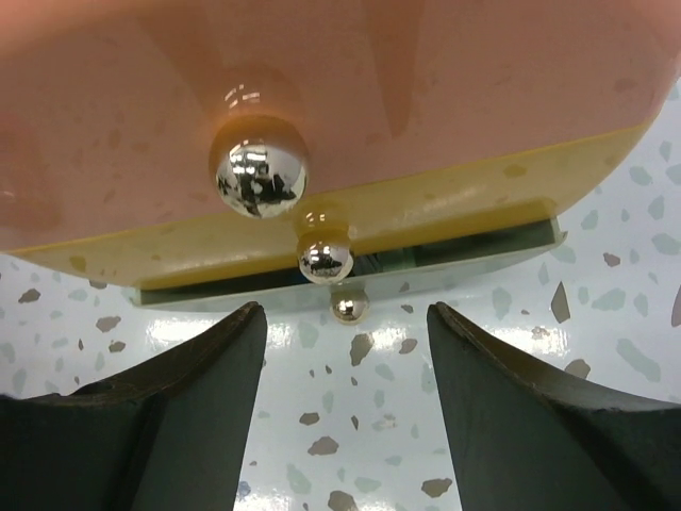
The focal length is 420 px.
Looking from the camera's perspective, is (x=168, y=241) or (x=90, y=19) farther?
(x=168, y=241)

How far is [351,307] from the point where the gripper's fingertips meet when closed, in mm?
84

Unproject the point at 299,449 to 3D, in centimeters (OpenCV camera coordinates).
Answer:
(-3.4, 12.8, 28.4)

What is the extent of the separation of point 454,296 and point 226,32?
0.242 meters

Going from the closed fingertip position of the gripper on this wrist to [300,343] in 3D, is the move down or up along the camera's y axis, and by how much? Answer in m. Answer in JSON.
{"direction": "down", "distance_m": 0.040}

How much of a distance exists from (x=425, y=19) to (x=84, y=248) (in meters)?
0.141

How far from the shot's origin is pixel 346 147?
0.111 metres

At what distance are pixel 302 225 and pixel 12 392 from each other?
1.050 feet

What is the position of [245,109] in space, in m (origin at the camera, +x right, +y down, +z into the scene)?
(-0.023, -0.034, 0.092)

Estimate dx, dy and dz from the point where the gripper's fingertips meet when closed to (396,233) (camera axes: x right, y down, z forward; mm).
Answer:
(22, -30, 30)

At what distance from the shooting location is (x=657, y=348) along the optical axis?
264mm

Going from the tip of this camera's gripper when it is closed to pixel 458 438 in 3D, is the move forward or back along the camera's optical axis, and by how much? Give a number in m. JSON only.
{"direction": "back", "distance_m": 0.039}

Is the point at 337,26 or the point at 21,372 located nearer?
the point at 337,26

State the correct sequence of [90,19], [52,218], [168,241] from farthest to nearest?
[168,241]
[52,218]
[90,19]

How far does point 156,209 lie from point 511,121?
10.7 cm

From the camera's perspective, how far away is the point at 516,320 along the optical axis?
0.280 metres

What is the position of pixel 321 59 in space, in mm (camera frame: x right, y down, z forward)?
(-5, -40, 83)

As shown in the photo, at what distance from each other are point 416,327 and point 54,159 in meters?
0.232

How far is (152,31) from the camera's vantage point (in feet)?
0.240

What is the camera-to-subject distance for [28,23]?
0.231ft

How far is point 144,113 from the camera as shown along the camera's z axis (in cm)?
9.1

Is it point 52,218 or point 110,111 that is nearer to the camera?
point 110,111

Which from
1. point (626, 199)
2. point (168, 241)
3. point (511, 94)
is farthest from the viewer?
point (626, 199)

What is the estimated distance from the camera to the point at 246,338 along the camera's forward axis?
0.122 metres

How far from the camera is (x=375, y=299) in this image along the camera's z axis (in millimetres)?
297

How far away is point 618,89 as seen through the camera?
105 millimetres

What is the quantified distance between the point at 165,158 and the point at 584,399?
0.105 meters
